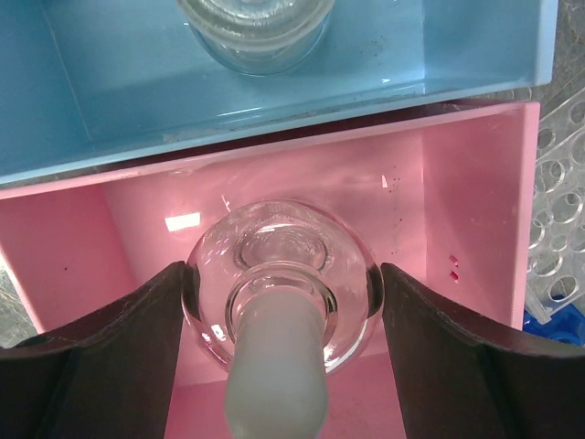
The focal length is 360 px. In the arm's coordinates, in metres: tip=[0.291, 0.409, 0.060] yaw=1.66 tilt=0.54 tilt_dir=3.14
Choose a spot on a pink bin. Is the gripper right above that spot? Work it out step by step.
Pink bin: pixel (457, 219)
Going straight down, the gripper lands at: (286, 270)
Error right in the image ≈ 0.073 m
Error up in the image ≈ 0.019 m
Image right, in the arm's axes = (cos(yaw), sin(yaw)) = (cos(1.66), sin(1.66)) = (-0.089, 0.996)
Image up, in the arm's axes = (-sin(yaw), cos(yaw)) = (-0.996, -0.089)
Move = error right * image right + error up * image up = 0.073 * (-0.089, 0.996) + 0.019 * (-0.996, -0.089) = (-0.025, 0.071) m
Target = tip + move = (0.291, 0.409) + (-0.025, 0.071) = (0.266, 0.480) m
Distance to move = sqrt((-0.025)^2 + 0.071^2) = 0.075 m
Lined up (within 0.02 m)? 0.075 >= 0.02, so no
